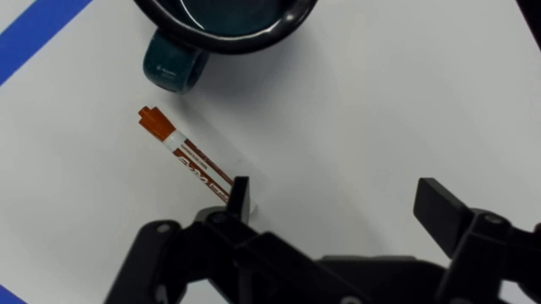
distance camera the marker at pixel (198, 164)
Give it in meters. 0.248 m
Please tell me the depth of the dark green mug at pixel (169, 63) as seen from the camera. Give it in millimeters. 171 mm
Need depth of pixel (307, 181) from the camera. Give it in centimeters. 28.2 cm
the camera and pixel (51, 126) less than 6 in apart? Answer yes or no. no
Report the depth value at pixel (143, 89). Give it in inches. 9.8 in
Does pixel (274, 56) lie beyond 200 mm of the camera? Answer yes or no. yes
